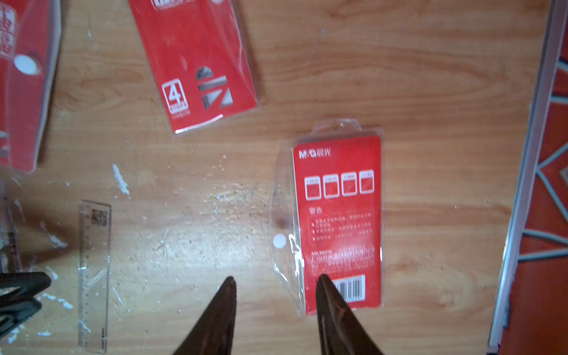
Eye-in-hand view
would 5.8 centimetres of forward travel leave the gripper short of the red card at (x=338, y=165)
Yes or no? yes
Gripper-frame vertical error to the red card at (x=338, y=165)? That's 1.5 centimetres up, gripper frame.
How far forward of the tool tip is the straight ruler at (x=95, y=213), along the tool axis? Roughly 8.9 centimetres.
What direction, left or right, puts the gripper in line with the red card at (x=338, y=165)? right
How should I move, left or right, to get my gripper in line with the straight ruler at (x=95, y=213)? My answer: left.
